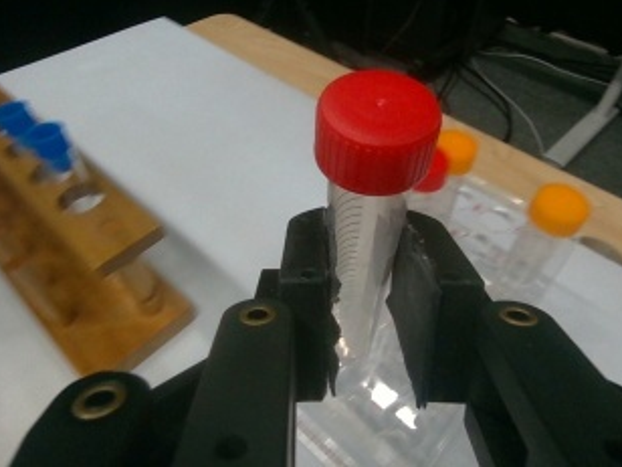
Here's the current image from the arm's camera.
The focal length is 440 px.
Q1. Jaw opening for the blue cap at 43,138? Give it in metres.
A1. About 0.015 m across.

Q2. what's the real distance the orange cap at 558,211 to the red-capped test tube at 376,110
Give it in metres.
A2. 0.139 m or so.

Q3. i need the depth for the blue cap at 43,138
Give it in metres.
A3. Somewhere near 0.194 m.

